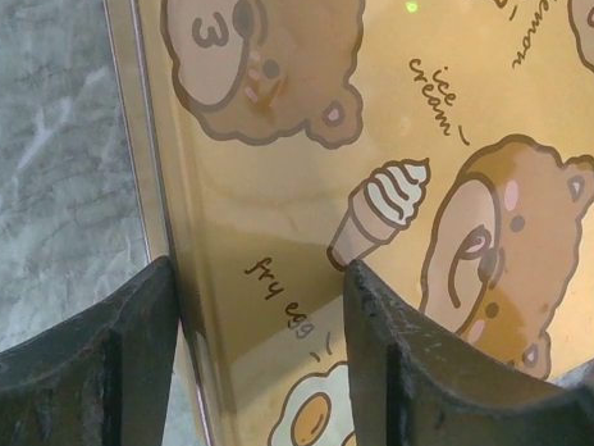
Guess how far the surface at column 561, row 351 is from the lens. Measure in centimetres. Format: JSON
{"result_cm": 19.9}
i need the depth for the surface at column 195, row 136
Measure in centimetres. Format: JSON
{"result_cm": 12.0}
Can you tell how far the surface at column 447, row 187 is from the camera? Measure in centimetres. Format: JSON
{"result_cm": 15.6}
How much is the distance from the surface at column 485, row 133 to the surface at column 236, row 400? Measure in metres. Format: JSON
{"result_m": 0.100}
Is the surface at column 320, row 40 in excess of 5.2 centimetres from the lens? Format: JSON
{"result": true}
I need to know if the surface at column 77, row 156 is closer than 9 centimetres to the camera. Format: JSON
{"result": false}
